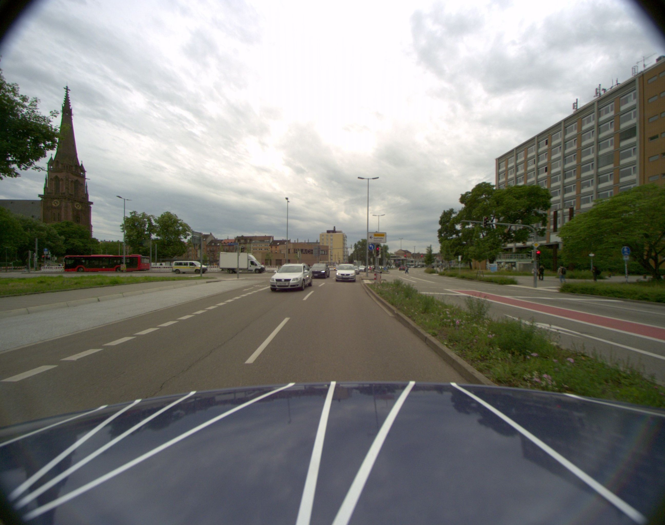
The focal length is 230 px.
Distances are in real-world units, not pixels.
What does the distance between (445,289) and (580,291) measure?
26.9ft

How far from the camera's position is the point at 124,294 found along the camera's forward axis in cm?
1066

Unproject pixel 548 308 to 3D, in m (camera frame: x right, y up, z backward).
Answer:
(9.03, -1.84, -9.84)

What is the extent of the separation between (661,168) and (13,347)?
251 ft

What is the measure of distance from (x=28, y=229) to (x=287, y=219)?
90921 mm

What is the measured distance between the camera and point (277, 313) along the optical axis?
7.73 meters

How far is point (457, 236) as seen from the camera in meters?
53.7

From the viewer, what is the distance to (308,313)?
7738mm

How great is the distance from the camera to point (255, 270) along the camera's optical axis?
3649 centimetres

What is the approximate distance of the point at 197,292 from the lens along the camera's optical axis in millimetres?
12719

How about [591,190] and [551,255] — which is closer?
[551,255]

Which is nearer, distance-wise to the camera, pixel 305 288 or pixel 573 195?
pixel 305 288

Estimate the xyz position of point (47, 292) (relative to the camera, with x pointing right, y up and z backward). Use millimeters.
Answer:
(-12402, -1179, -10109)

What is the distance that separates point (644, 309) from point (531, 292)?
6.28 m

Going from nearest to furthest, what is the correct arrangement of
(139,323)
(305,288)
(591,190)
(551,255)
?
1. (139,323)
2. (305,288)
3. (551,255)
4. (591,190)

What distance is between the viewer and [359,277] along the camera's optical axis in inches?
1119

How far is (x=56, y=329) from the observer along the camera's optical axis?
6175mm

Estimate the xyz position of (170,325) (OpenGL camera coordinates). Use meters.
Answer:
(-4.55, -1.70, -6.52)

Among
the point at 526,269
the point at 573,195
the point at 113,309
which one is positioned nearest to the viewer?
the point at 113,309

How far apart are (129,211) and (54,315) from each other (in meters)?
95.9

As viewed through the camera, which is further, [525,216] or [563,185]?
[563,185]

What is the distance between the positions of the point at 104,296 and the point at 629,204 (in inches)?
1307

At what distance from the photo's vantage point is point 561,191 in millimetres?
58115
